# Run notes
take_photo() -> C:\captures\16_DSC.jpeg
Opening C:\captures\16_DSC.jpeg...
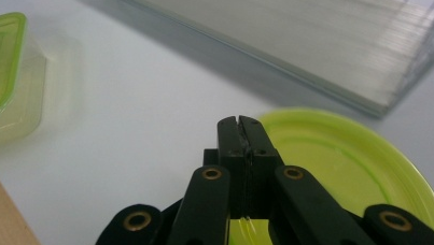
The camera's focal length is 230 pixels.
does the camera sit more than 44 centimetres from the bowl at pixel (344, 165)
No.
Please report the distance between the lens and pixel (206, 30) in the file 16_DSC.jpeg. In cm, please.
27.0 centimetres.
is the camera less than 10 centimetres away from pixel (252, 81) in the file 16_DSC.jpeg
No.
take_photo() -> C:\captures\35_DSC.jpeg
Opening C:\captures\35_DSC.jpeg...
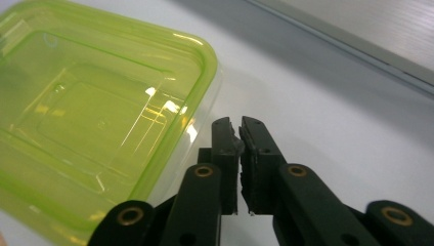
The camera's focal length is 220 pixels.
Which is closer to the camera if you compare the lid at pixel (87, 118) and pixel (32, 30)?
The lid at pixel (87, 118).
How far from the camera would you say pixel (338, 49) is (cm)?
17.3 centimetres.
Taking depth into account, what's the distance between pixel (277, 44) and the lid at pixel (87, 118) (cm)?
15.8 centimetres.
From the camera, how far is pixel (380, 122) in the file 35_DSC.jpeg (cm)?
14.5 centimetres.
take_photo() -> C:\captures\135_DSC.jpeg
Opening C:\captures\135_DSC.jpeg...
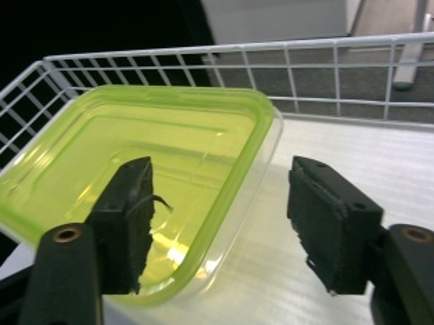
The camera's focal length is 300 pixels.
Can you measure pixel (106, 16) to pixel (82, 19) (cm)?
11.3 centimetres.
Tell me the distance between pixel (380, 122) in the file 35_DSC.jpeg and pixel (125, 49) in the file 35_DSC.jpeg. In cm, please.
20.3 centimetres.
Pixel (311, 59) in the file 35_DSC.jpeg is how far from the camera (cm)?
17.2 centimetres.
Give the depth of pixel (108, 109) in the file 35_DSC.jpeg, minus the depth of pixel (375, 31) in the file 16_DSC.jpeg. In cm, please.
-7.1 centimetres.
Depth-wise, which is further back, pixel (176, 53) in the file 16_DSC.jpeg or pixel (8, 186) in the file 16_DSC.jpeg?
Pixel (176, 53) in the file 16_DSC.jpeg.
